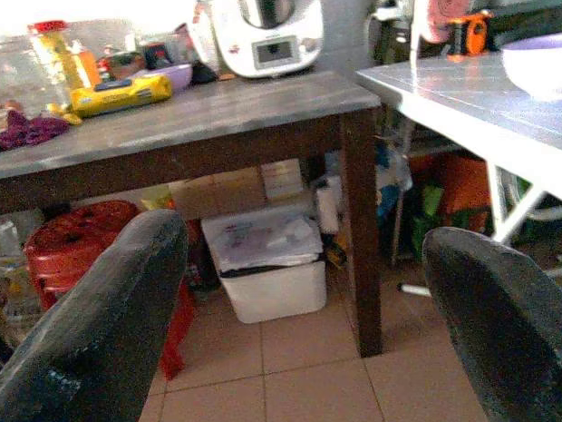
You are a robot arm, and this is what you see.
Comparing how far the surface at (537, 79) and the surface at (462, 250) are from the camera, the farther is the surface at (537, 79).
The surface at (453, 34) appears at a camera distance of 82.9 cm.
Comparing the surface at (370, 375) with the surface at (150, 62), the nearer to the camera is the surface at (370, 375).
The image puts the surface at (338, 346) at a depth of 104.3 cm.
